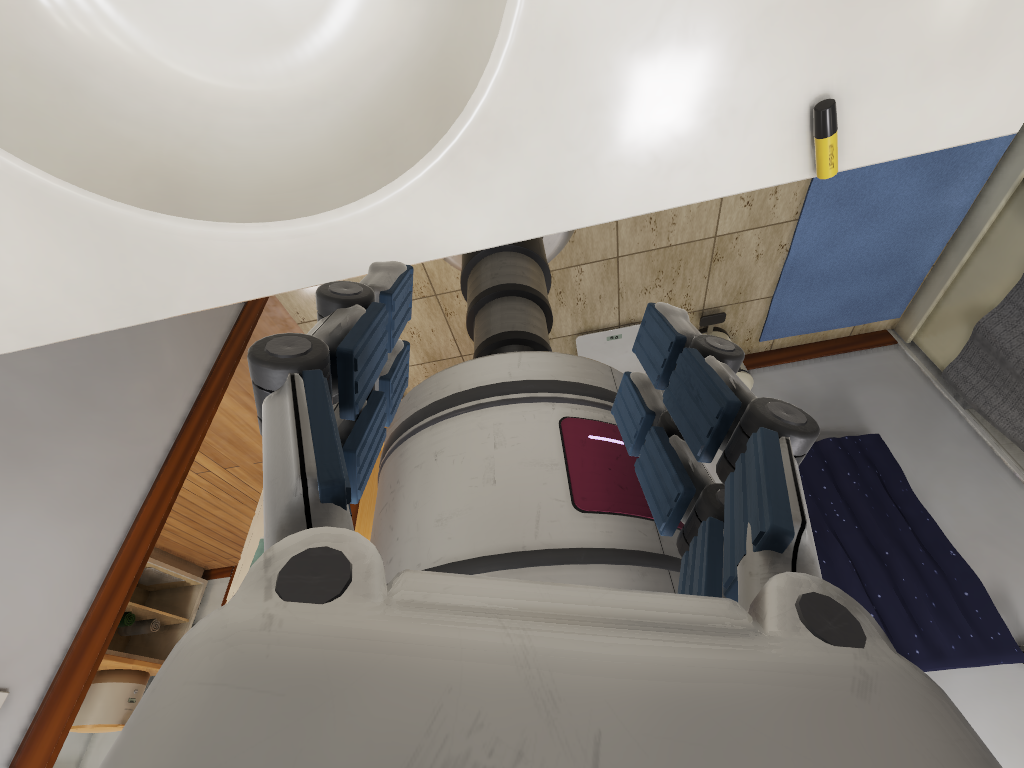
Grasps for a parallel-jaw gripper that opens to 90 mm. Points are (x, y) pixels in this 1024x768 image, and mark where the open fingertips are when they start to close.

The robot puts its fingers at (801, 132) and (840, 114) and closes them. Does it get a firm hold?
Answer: Yes

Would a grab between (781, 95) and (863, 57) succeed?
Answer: No

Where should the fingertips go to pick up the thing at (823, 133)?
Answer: [[797, 149], [844, 127]]

